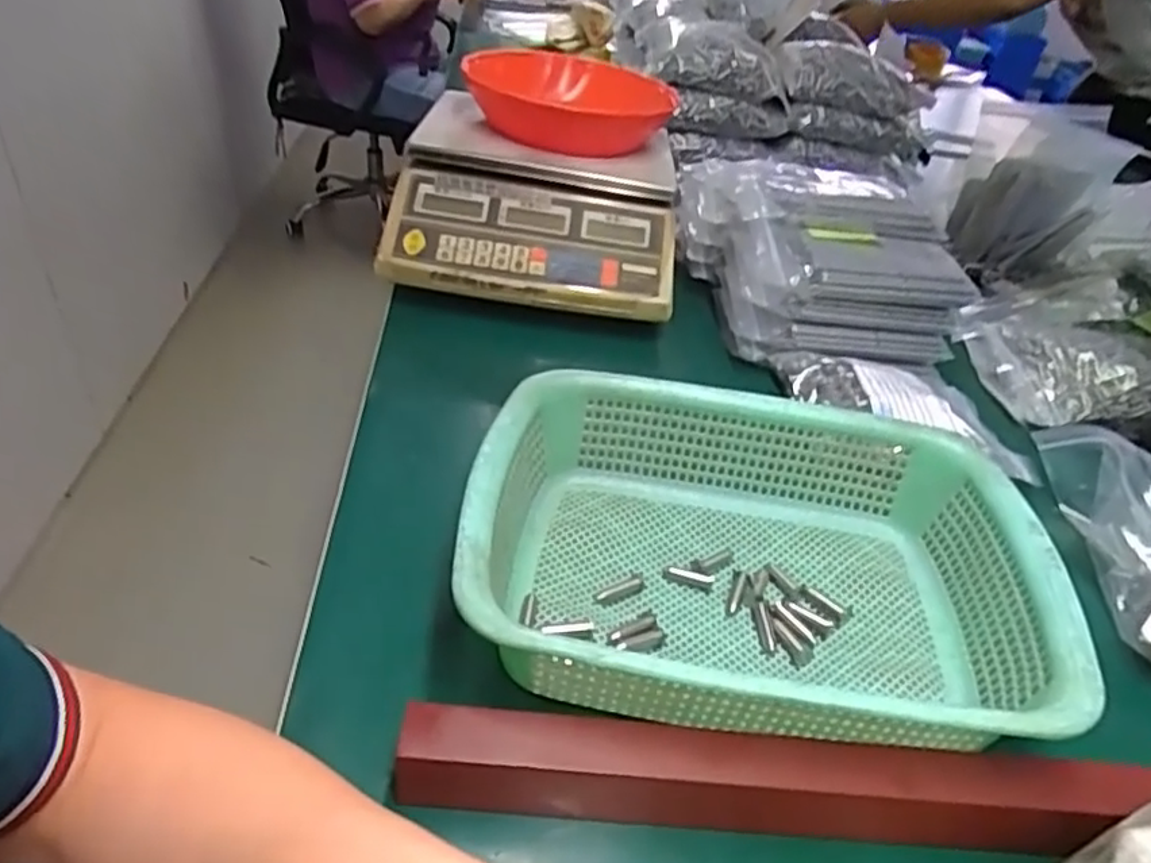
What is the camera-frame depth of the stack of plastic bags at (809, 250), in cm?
73.2
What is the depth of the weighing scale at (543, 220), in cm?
74.8
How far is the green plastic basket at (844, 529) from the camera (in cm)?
42.5
